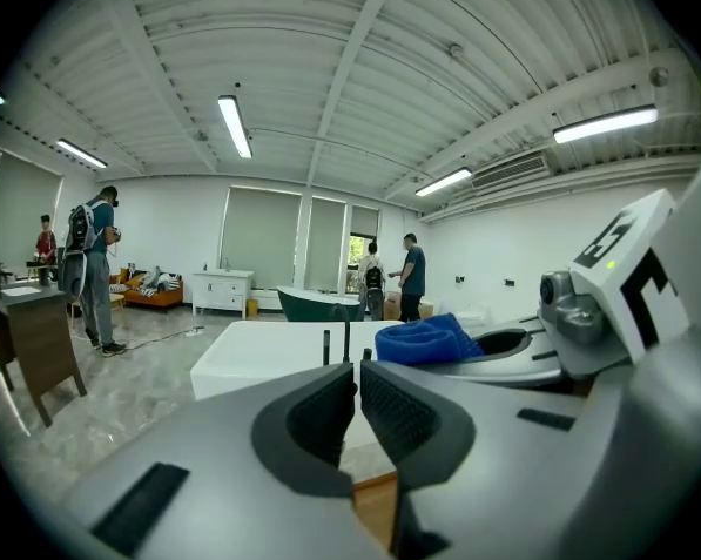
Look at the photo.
Input: Checking: how far is the point at (443, 349) from my camera right now?
A: 0.4ft B: 0.2ft C: 0.7ft
Output: A: 0.4ft
Input: Which of the point at (415, 288) or the point at (386, 370) is the shorter distance from the camera?
A: the point at (386, 370) B: the point at (415, 288)
Output: A: the point at (386, 370)
Input: Determine the distance from the point at (426, 135) to the point at (386, 370).
A: 5.7ft B: 9.5ft C: 15.7ft
Output: B: 9.5ft
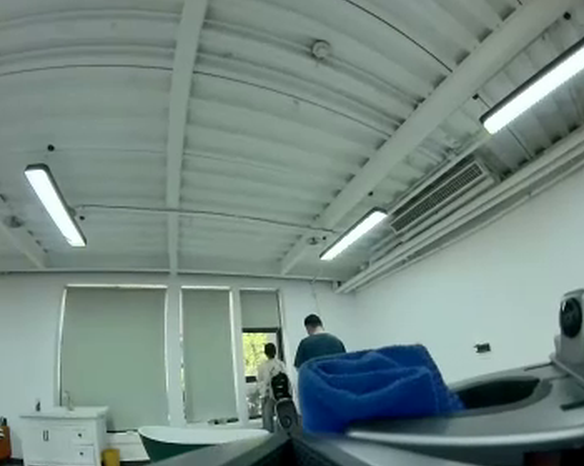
Input: Checking: how far is the point at (223, 298) from my camera right now?
A: 12.9ft B: 2.8ft C: 6.0ft
Output: A: 12.9ft
Input: Which of the point at (356, 410) or the point at (501, 307) is the shorter distance from the camera?
A: the point at (356, 410) B: the point at (501, 307)
Output: A: the point at (356, 410)
Input: Determine the distance from the point at (501, 307) to the point at (223, 298).
A: 21.9ft B: 13.0ft
Output: B: 13.0ft
